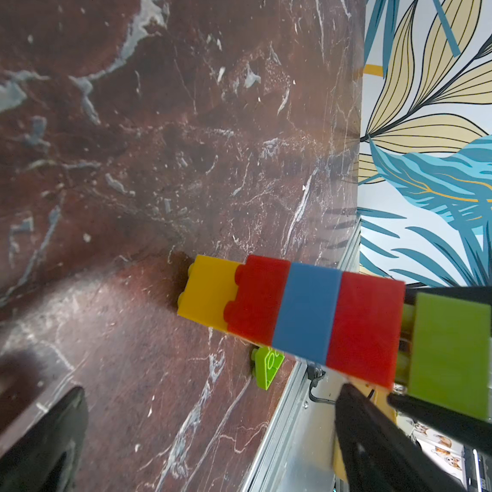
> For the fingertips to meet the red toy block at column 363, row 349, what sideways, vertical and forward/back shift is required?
Right by 4.8 cm; up by 1.6 cm; forward by 0.4 cm
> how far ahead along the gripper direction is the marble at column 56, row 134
Around 3.7 cm
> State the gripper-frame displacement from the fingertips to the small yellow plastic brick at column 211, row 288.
Left by 0.0 cm; up by 0.4 cm; forward by 4.9 cm
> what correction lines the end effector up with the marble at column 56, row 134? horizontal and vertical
Left by 5.2 cm; up by 7.2 cm
